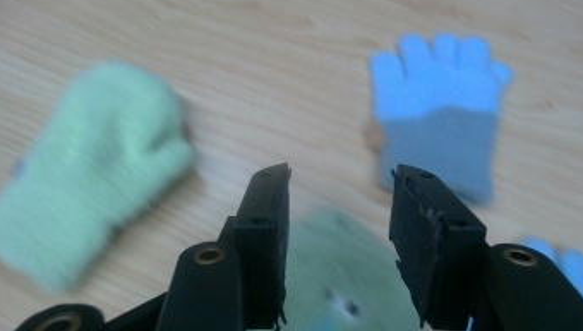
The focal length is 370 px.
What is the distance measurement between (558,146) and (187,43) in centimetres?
24.1

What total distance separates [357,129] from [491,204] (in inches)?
3.31

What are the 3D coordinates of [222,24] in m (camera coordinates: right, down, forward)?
(-0.048, -0.097, 0.264)

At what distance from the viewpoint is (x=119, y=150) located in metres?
0.18

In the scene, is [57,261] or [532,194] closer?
[57,261]

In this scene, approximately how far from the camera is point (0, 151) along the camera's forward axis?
206 millimetres

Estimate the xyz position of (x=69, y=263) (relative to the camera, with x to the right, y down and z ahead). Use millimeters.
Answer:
(-95, 42, 160)

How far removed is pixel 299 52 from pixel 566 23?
0.678 ft

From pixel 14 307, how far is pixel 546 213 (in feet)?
0.86

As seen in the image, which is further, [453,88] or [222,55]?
[222,55]

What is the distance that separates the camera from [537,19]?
27.7 cm

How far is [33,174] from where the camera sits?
0.18 meters

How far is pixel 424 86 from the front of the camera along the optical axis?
0.23 meters

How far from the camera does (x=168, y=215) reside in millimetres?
189

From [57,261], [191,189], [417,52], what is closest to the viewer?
[57,261]

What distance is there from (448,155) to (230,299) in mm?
162

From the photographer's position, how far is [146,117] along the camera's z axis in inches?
7.50

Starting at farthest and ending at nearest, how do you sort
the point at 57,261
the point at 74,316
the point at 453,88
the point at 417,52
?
the point at 417,52 > the point at 453,88 > the point at 57,261 > the point at 74,316

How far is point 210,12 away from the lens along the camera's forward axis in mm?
270

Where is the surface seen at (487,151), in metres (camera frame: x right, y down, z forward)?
(0.106, -0.007, 0.197)

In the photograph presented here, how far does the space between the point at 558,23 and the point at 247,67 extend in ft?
0.77

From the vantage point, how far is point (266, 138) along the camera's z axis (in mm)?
215

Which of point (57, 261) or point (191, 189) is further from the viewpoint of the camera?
point (191, 189)
